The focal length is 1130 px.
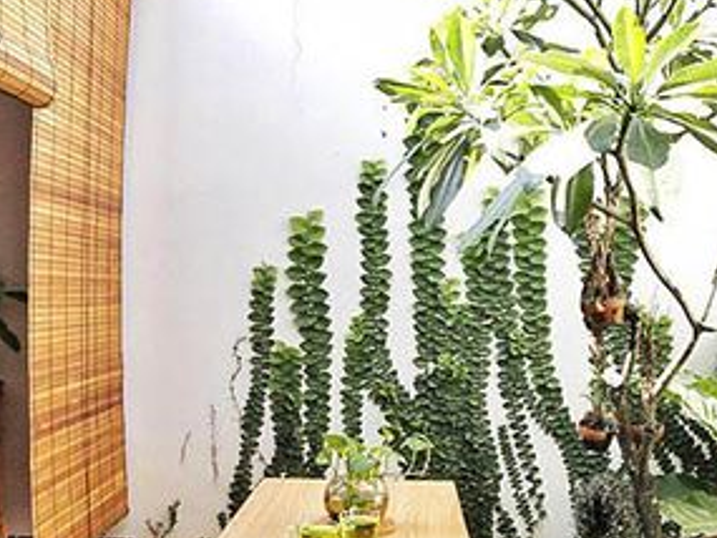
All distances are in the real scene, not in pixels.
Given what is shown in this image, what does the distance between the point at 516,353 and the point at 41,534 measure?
232cm

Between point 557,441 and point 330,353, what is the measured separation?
115 cm

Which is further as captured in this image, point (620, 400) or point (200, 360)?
point (200, 360)

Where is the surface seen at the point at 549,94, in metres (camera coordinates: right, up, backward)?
(0.54, 0.49, -3.17)

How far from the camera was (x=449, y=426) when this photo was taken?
207 inches

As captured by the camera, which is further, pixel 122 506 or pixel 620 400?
pixel 122 506

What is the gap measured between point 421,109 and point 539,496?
2.37 meters

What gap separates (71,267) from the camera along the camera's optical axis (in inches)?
176

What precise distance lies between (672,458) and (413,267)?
4.89ft

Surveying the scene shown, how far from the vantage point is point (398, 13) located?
5.39m

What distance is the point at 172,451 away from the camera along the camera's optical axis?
5365 millimetres

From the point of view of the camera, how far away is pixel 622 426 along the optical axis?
3.98 m

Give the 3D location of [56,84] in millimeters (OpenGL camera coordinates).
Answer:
(-1118, 682, -4244)

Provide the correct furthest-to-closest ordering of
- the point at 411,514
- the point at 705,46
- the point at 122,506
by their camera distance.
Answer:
1. the point at 122,506
2. the point at 705,46
3. the point at 411,514

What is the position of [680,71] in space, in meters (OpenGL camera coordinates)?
(0.82, 0.50, -2.88)

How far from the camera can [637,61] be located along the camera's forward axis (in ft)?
9.40

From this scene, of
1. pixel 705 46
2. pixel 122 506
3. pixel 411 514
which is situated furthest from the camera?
pixel 122 506

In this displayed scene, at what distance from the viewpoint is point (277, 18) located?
544cm

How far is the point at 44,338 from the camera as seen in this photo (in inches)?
162

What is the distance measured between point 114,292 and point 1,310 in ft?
2.80

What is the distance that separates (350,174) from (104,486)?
183cm

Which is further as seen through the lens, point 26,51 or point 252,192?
point 252,192

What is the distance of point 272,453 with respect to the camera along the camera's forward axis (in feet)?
17.5
